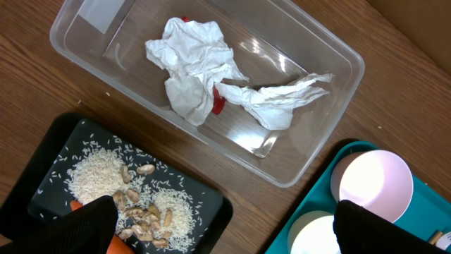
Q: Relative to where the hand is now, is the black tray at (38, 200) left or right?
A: Left, judging by the image.
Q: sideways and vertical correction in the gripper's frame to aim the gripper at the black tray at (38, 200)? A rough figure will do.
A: It's 27 centimetres to the left and 17 centimetres down.
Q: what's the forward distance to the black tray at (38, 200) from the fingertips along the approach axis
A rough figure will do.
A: It's 18 centimetres.
